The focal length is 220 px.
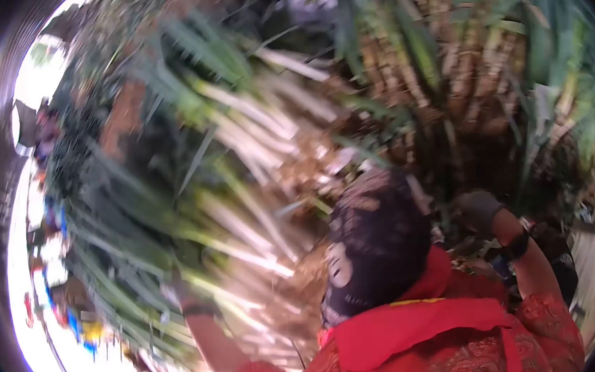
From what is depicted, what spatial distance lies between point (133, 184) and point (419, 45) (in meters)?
0.99

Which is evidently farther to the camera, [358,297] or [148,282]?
[148,282]

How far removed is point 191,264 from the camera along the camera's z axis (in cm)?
60.9

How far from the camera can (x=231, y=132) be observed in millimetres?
659

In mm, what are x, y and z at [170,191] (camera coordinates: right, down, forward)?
(-409, 19, 621)

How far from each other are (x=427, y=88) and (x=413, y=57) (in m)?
0.10

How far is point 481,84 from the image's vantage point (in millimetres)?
329

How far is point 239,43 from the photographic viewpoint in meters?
0.58

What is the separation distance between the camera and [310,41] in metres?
0.68

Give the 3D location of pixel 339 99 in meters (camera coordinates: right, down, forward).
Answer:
(0.125, -0.264, 0.624)

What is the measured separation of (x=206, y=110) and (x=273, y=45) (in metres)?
0.36

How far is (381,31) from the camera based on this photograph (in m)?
0.49

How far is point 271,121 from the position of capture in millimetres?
590

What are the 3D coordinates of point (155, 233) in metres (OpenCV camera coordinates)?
(-0.449, 0.151, 0.574)

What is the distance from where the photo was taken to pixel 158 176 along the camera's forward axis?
0.63 metres

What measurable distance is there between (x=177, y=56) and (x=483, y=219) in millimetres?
968

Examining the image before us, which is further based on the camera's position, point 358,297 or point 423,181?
point 423,181

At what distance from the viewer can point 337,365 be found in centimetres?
18.0

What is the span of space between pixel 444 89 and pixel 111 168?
3.758 feet

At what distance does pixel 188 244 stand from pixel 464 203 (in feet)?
2.47
